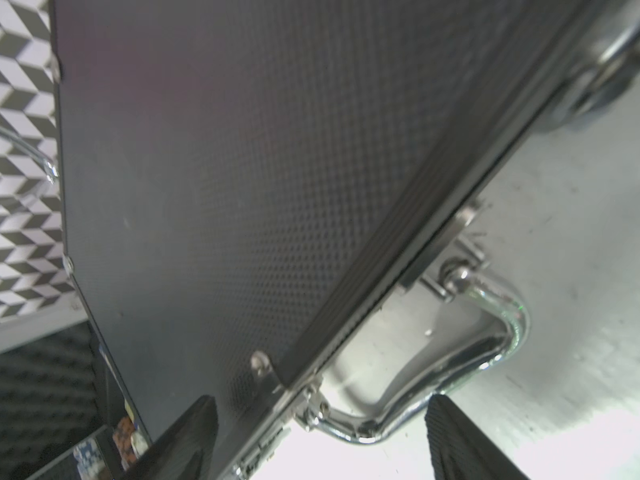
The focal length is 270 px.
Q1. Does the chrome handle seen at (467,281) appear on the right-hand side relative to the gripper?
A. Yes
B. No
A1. A

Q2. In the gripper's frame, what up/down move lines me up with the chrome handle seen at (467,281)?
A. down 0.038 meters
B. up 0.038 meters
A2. B

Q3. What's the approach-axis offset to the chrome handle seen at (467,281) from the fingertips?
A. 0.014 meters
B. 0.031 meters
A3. A

